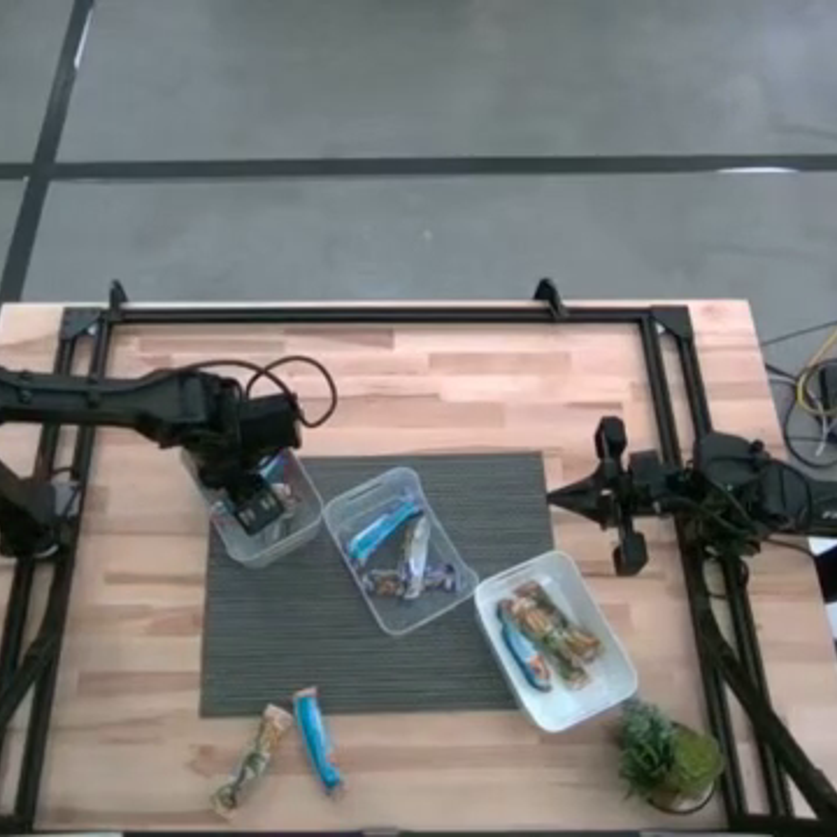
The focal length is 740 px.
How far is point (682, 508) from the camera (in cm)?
86.1
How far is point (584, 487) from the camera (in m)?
0.89
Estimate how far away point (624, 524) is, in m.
0.87
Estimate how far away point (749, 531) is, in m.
0.89
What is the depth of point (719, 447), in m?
0.80
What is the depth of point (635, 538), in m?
0.83
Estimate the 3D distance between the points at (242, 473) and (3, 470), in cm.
27.1
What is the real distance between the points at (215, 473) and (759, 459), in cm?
59.8
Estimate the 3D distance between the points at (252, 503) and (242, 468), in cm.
4.4
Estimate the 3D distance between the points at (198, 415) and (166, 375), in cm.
5.4
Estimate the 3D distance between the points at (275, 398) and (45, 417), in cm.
22.9
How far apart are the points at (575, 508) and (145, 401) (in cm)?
51.2
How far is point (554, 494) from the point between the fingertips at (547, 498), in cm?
1.1
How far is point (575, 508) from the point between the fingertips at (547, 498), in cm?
3.4
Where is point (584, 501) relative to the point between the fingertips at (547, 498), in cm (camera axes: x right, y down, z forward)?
3.9, 0.1, -1.9
